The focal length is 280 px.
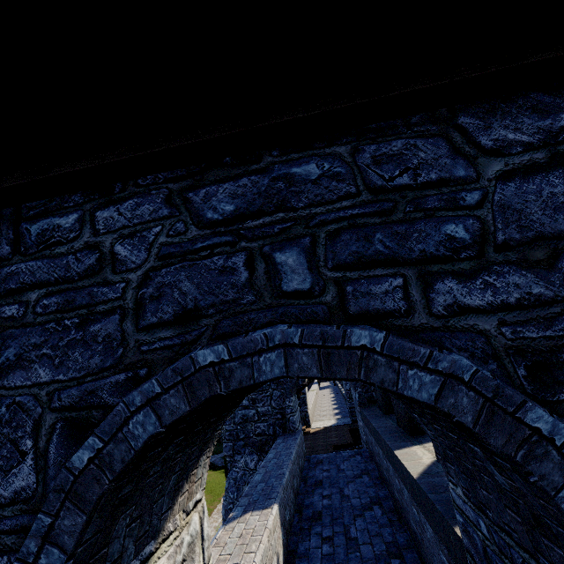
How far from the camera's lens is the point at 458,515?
2.95 m

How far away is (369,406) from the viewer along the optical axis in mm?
11891

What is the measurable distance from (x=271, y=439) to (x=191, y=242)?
12.7 meters

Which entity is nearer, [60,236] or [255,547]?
[60,236]

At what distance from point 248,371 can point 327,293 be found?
70 cm

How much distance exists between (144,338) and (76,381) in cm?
55

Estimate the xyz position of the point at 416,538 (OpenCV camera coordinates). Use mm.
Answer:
(2578, 4911, 5410)

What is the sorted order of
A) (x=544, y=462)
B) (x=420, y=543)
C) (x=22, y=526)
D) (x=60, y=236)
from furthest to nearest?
(x=420, y=543) → (x=60, y=236) → (x=22, y=526) → (x=544, y=462)

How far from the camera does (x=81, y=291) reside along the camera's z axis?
2121 mm

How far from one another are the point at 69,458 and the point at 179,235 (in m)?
1.62

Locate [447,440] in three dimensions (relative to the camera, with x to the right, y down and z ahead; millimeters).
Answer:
(1469, 1407, 2508)

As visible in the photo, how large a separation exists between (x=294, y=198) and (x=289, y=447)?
10.3 meters

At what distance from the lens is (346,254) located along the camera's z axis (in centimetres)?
190

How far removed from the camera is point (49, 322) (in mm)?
2086

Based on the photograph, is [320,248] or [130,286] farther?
[130,286]

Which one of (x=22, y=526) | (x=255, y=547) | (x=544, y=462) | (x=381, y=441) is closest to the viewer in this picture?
(x=544, y=462)

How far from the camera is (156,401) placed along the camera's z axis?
1716 millimetres

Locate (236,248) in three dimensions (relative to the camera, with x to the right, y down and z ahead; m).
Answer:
(-0.33, -0.24, 2.03)

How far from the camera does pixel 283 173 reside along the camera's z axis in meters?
2.15

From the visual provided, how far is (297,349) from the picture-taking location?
1.68m

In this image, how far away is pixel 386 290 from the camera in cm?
180

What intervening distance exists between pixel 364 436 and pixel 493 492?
1125cm

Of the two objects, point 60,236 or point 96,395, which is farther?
point 60,236
